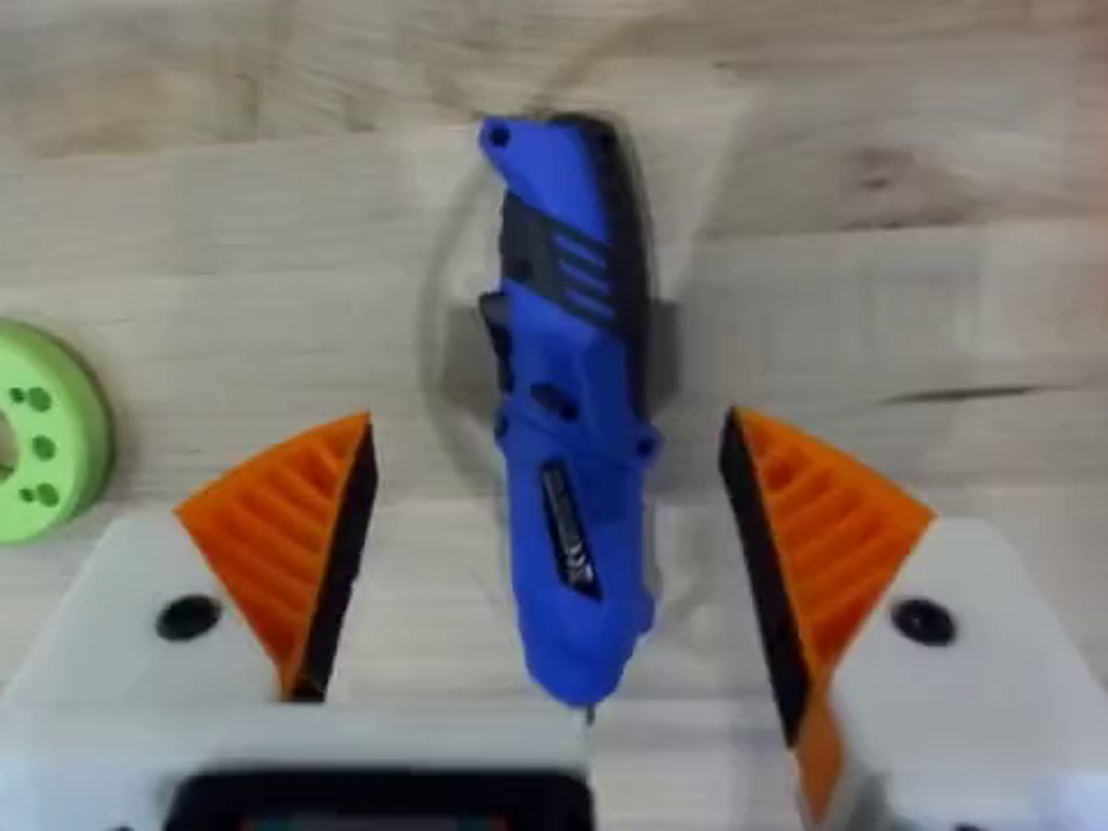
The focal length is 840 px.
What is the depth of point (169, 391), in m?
0.329
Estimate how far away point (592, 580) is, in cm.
28.1
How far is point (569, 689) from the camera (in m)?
0.296
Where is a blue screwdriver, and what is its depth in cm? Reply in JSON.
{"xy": [566, 439], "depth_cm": 27.3}
